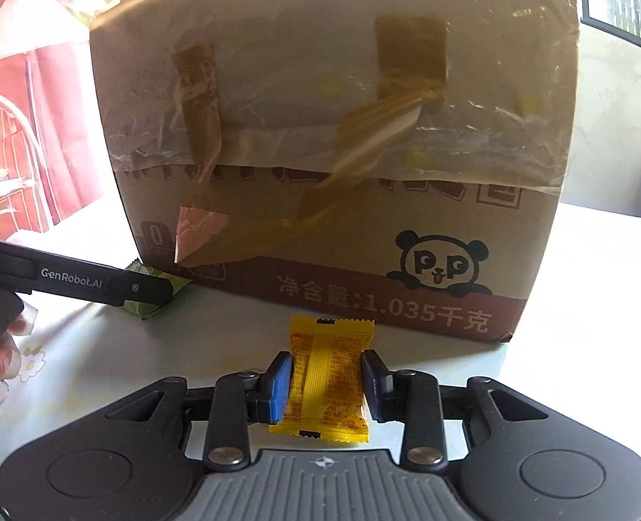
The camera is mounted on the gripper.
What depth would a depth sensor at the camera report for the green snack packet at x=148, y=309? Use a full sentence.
The depth at the green snack packet at x=148, y=309 is 0.208 meters.
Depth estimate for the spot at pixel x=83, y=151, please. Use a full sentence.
Measured from the camera, the spot at pixel x=83, y=151 is 0.473 meters away.
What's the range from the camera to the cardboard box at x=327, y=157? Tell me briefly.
The cardboard box at x=327, y=157 sits 0.146 meters from the camera.
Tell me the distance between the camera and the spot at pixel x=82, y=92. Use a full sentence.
The spot at pixel x=82, y=92 is at a depth of 0.432 meters.
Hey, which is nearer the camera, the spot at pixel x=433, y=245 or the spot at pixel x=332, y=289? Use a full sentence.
Of the spot at pixel x=433, y=245 and the spot at pixel x=332, y=289, the shallower in depth is the spot at pixel x=433, y=245.
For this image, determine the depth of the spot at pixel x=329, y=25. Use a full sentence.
The depth at the spot at pixel x=329, y=25 is 0.115 meters.
